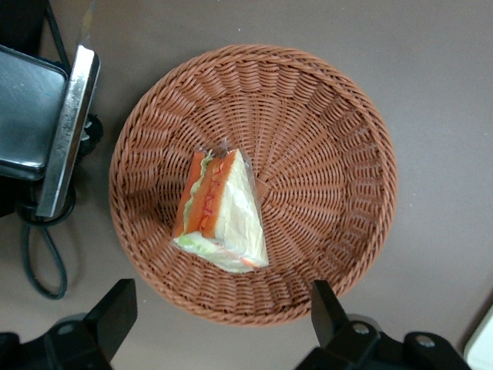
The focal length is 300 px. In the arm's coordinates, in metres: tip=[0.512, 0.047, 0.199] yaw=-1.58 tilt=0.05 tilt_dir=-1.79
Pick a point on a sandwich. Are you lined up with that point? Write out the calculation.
Sandwich: pixel (224, 216)
Going straight down, the gripper lands at: (228, 238)
Error right in the image ~ -0.003 m
Error up in the image ~ 0.015 m
Image right, in the arm's axes = (cos(yaw), sin(yaw)) = (cos(-1.58), sin(-1.58)) = (-0.009, -1.000)
Image up, in the arm's axes = (-sin(yaw), cos(yaw)) = (1.000, -0.009)
Move = error right * image right + error up * image up = -0.003 * (-0.009, -1.000) + 0.015 * (1.000, -0.009) = (0.015, 0.003) m
Goal = tip + move = (0.512, 0.047) + (0.015, 0.003) = (0.527, 0.050) m
Length of the move = sqrt(0.015**2 + 0.003**2) = 0.015 m
Lined up (within 0.02 m)? 0.015 < 0.02, so yes
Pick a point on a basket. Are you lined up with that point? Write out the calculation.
Basket: pixel (339, 154)
Going straight down, the gripper lands at: (228, 238)
Error right in the image ~ 0.126 m
Error up in the image ~ 0.058 m
Image right, in the arm's axes = (cos(yaw), sin(yaw)) = (cos(-1.58), sin(-1.58)) = (-0.009, -1.000)
Image up, in the arm's axes = (-sin(yaw), cos(yaw)) = (1.000, -0.009)
Move = error right * image right + error up * image up = 0.126 * (-0.009, -1.000) + 0.058 * (1.000, -0.009) = (0.057, -0.127) m
Goal = tip + move = (0.512, 0.047) + (0.057, -0.127) = (0.569, -0.080) m
Length of the move = sqrt(0.057**2 + (-0.127)**2) = 0.139 m
Lined up (within 0.02 m)? 0.139 >= 0.02, so no
